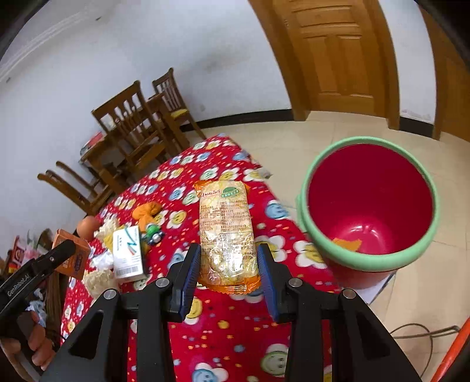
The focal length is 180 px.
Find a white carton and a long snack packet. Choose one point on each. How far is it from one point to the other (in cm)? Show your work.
White carton: pixel (128, 253), depth ≈ 23.5 cm
Long snack packet: pixel (226, 232), depth ≈ 12.6 cm
Gap in the image plane ≈ 16.0 cm
Depth gap = 23.5 − 12.6 = 10.9 cm
Distance = √(gap in the image plane² + depth gap²) = √(16.0² + 10.9²) = 19.4 cm
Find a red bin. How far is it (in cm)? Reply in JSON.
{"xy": [369, 206], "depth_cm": 34.8}
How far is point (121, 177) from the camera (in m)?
1.345
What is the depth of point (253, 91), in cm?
152.1
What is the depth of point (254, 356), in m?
0.116
